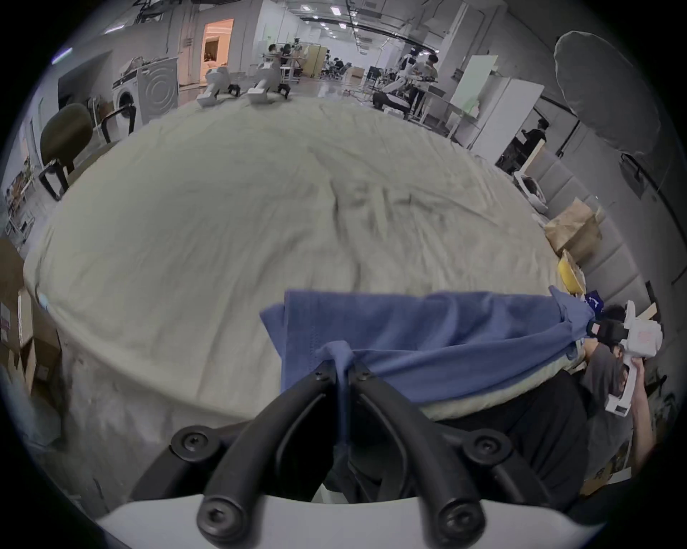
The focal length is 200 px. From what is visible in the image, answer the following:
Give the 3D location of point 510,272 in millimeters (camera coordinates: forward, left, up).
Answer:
(302, -316, 5)

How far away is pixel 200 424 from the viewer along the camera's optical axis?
4.03 inches

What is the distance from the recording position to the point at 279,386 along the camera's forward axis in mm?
135

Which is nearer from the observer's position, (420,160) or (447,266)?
(447,266)

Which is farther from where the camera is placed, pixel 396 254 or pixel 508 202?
pixel 508 202

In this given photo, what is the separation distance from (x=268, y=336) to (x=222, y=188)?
0.706ft

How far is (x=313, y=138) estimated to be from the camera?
0.372 m

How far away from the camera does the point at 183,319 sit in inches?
5.49

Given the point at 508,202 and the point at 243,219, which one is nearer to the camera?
the point at 243,219

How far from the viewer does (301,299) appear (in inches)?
6.39

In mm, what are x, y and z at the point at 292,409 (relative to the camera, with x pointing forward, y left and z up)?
(65, 19, -51)

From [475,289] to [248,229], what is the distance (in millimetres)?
302

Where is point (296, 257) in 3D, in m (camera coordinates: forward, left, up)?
(0.202, 0.048, 0.018)

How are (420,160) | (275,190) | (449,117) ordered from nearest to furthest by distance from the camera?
(275,190)
(420,160)
(449,117)

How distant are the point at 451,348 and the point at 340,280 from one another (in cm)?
12.1

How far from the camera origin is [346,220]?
24.7 cm

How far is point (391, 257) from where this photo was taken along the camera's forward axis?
234 millimetres

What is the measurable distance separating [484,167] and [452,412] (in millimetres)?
1053

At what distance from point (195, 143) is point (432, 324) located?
1.718 feet

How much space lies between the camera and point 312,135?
38.0 cm

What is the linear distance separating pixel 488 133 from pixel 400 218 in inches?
142.16

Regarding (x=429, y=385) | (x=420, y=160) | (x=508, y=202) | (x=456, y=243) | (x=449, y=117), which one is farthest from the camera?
(x=449, y=117)

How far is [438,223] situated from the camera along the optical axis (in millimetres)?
303
